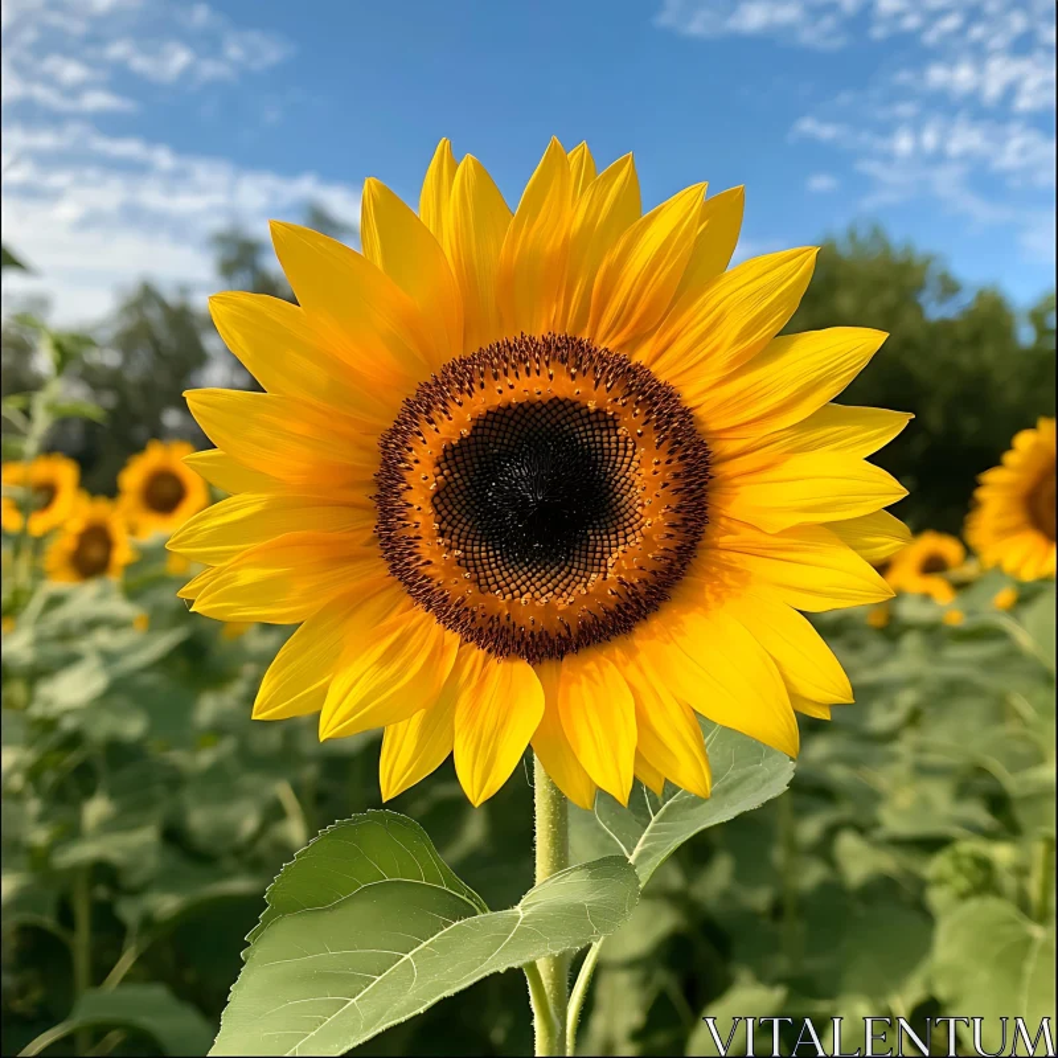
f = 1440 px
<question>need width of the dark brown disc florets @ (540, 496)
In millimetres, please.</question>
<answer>The true width of the dark brown disc florets @ (540, 496) is 75 millimetres.</answer>
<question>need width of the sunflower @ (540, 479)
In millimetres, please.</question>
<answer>The true width of the sunflower @ (540, 479) is 162 millimetres.</answer>
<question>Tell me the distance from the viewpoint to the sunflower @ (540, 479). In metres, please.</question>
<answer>From the viewpoint of this photo, the sunflower @ (540, 479) is 0.343 metres away.</answer>
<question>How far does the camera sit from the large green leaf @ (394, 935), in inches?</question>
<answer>The camera is separated from the large green leaf @ (394, 935) by 11.5 inches.</answer>
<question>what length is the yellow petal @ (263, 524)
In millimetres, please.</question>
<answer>At full length, the yellow petal @ (263, 524) measures close to 46 millimetres.</answer>
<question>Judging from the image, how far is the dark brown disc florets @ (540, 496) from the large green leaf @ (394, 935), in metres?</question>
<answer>The real-world distance between the dark brown disc florets @ (540, 496) and the large green leaf @ (394, 935) is approximately 0.107 metres.</answer>
